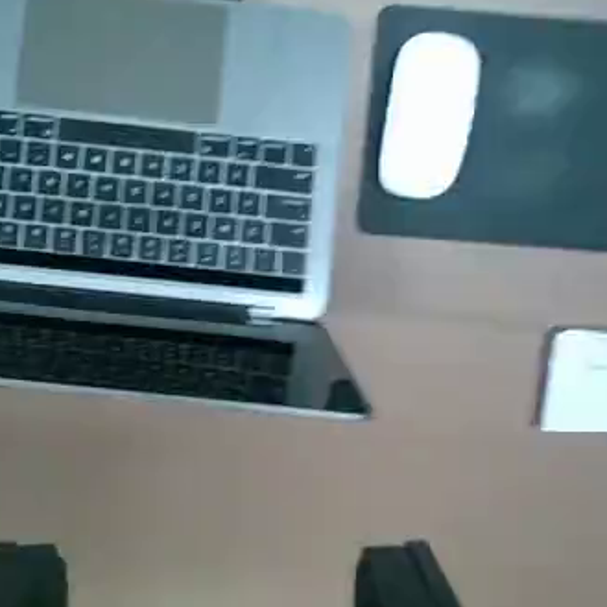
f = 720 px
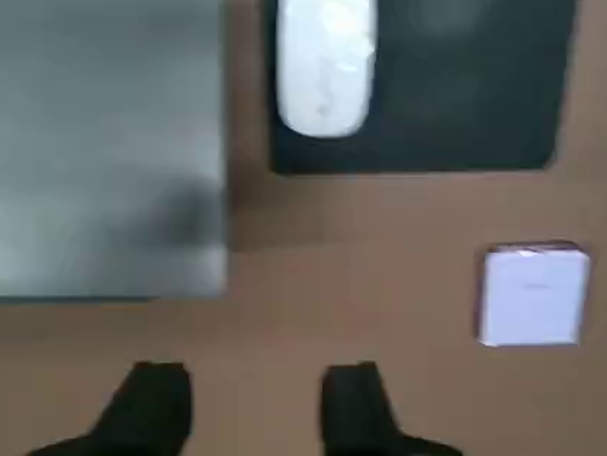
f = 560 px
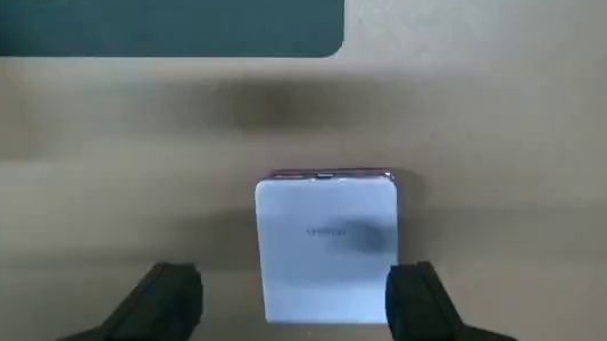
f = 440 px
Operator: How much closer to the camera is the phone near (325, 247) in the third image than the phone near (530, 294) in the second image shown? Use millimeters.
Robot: 201 mm.
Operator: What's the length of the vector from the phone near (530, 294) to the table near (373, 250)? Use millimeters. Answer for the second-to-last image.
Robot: 126 mm.
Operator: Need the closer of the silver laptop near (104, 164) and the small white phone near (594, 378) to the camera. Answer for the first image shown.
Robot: The silver laptop.
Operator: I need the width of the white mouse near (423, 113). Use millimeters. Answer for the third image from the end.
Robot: 61 mm.
